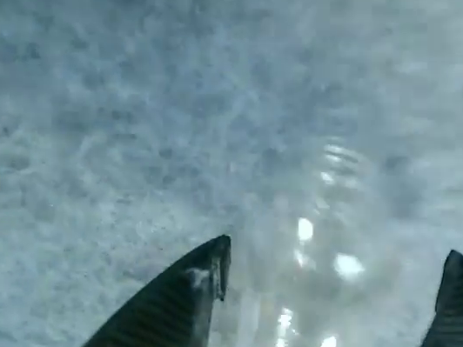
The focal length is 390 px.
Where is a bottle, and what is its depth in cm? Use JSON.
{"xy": [323, 267], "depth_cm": 13.8}
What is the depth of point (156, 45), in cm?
11.1
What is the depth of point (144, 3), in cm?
10.6
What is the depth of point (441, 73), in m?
0.11
